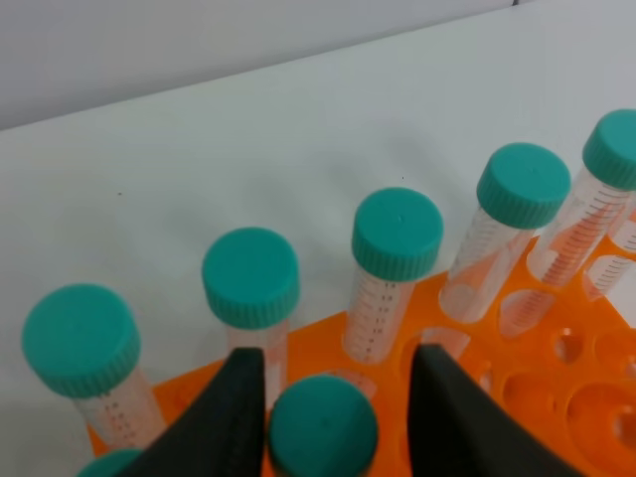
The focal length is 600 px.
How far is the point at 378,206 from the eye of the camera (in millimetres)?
135

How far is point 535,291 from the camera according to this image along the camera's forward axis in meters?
0.199

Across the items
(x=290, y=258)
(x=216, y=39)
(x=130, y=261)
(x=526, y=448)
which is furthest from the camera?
(x=216, y=39)

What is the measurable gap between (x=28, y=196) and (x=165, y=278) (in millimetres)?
77

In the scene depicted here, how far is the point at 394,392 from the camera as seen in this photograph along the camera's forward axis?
17.3 centimetres

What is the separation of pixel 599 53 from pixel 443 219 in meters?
0.163

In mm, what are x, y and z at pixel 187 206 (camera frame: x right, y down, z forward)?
(-62, -16, 272)

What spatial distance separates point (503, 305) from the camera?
200 mm

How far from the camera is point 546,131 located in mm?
314

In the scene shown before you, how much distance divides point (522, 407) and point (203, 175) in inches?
6.85

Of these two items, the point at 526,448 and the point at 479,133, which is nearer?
the point at 526,448

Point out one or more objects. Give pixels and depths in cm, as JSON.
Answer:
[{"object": "teal-capped test tube", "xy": [323, 430], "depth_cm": 9.9}, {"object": "back-row tubes", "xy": [397, 239], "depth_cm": 13.1}, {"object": "rack", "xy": [556, 398], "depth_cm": 18.1}]

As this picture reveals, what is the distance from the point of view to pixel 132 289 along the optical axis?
0.245 metres

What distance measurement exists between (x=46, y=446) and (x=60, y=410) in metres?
0.013

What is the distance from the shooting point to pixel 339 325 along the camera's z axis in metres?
0.186

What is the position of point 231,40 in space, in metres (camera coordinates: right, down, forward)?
(-0.047, -0.102, 0.307)

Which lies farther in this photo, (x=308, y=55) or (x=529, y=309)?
(x=308, y=55)

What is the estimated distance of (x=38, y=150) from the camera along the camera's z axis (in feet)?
0.934
